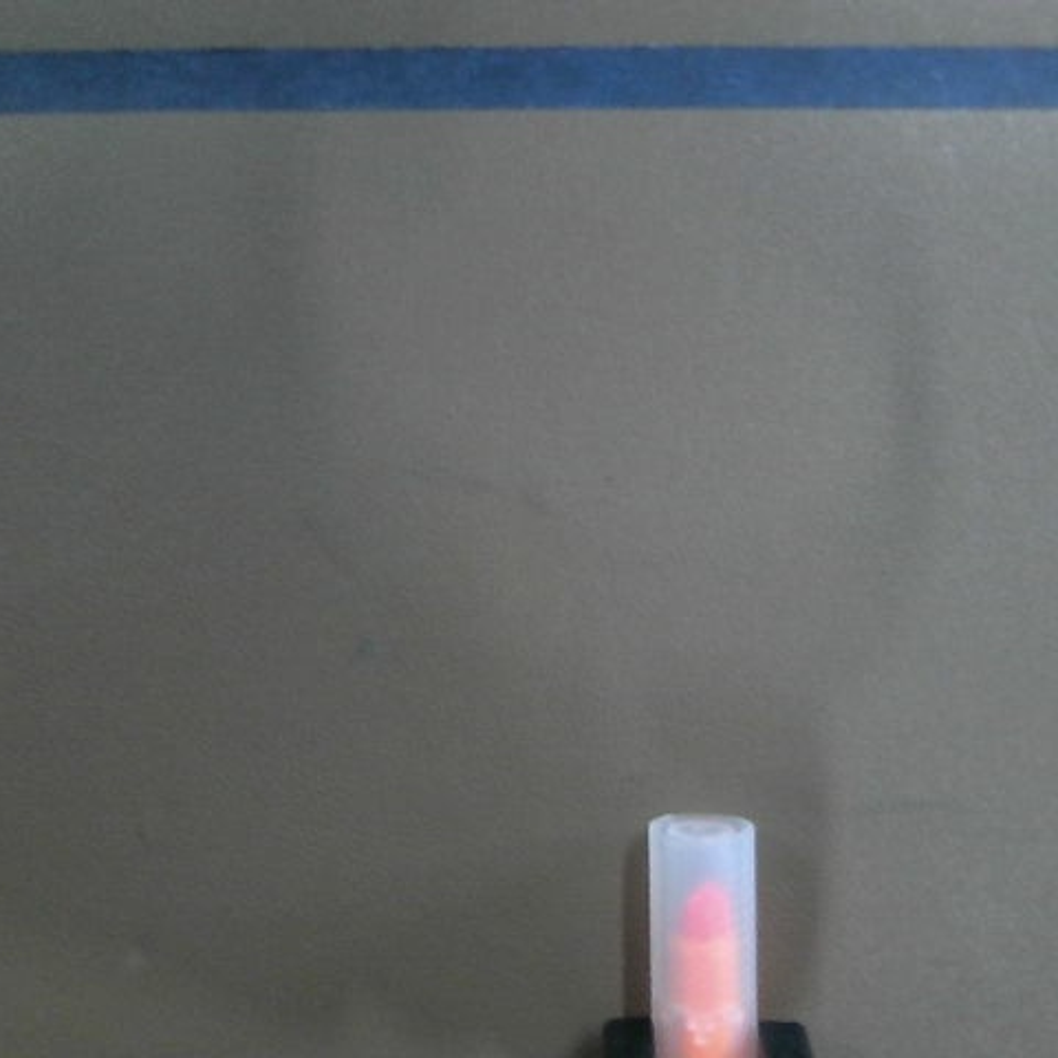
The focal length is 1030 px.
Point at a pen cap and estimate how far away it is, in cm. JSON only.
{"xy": [702, 854], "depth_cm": 14.8}
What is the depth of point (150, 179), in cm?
16.1
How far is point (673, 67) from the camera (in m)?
0.162
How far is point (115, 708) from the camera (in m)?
0.158
